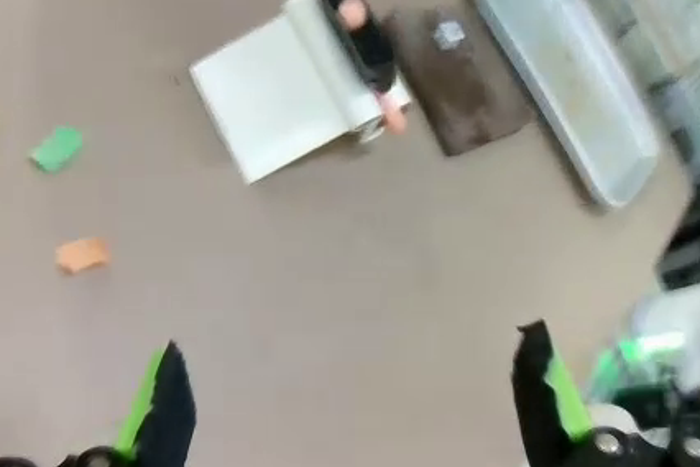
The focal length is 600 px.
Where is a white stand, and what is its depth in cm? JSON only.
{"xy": [281, 89], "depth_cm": 43.6}
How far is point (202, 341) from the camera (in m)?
0.37
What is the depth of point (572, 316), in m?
0.59
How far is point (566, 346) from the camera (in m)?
0.56
